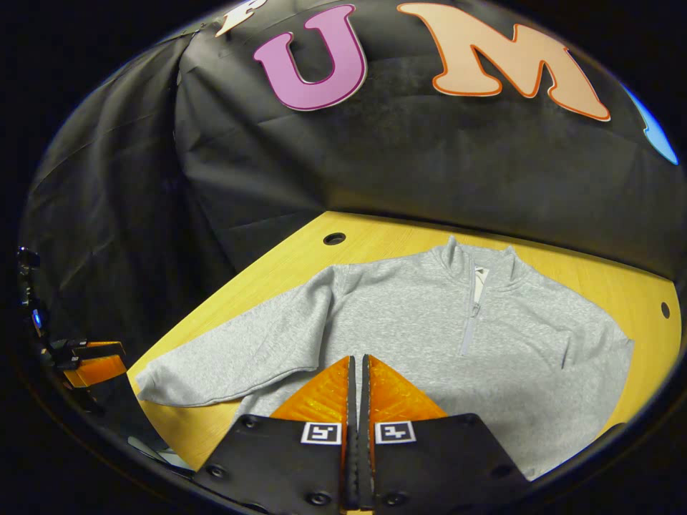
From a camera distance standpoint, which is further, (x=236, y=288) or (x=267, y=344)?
(x=236, y=288)

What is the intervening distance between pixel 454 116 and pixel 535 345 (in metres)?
0.447

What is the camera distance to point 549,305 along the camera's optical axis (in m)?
0.240

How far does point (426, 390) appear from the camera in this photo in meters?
0.213

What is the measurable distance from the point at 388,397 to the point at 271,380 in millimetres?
214

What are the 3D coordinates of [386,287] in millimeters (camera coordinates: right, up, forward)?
(73, -57, 383)

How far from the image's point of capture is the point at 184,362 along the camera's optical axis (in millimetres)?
280

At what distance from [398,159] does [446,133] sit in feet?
0.408

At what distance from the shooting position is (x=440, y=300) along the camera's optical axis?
0.331 meters

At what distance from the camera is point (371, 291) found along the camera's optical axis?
1.256 feet

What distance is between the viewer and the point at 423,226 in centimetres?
51.8

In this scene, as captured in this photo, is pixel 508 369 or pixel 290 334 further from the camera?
pixel 290 334

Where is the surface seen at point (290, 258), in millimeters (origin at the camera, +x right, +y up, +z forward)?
(-123, -2, 521)

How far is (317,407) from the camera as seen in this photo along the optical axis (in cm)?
7.8

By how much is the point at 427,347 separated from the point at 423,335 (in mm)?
24

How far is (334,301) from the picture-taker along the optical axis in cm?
37.3

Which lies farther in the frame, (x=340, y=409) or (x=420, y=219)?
(x=420, y=219)

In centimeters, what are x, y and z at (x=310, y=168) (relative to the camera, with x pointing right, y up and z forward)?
(-8.8, 26.2, 55.5)

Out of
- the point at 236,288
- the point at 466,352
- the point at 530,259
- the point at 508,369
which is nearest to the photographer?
the point at 508,369

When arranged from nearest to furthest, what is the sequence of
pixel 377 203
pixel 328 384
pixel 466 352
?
pixel 328 384 → pixel 466 352 → pixel 377 203

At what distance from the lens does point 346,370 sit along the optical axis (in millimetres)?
118

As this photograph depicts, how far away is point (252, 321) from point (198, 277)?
24.32 inches

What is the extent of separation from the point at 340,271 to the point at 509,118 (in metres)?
0.458
